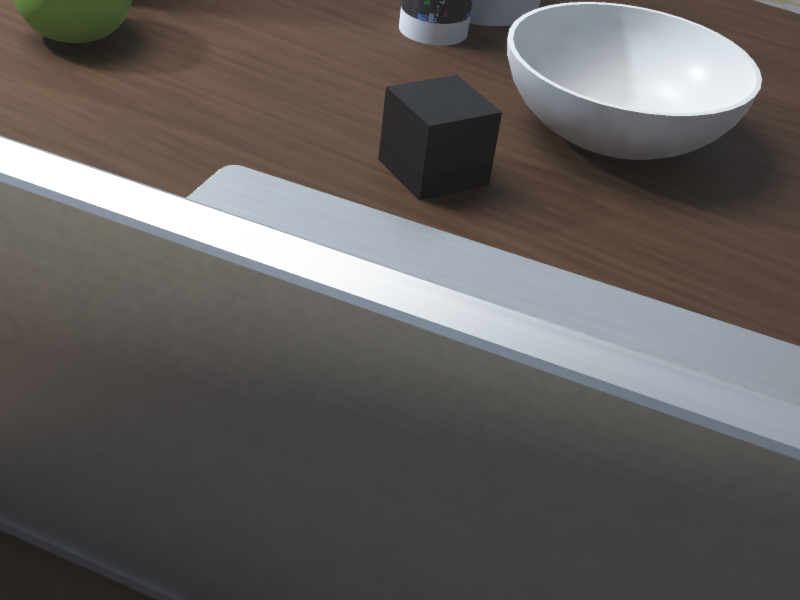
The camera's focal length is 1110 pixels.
> I'm curious how wide the cube is. Tell me briefly.
Side to side, the width of the cube is about 6.1 centimeters.
> Which of the bowl and the laptop is at the front, depth-wise? Tell me briefly.
Weighing the bowl against the laptop for camera distance, the nearer is the laptop.
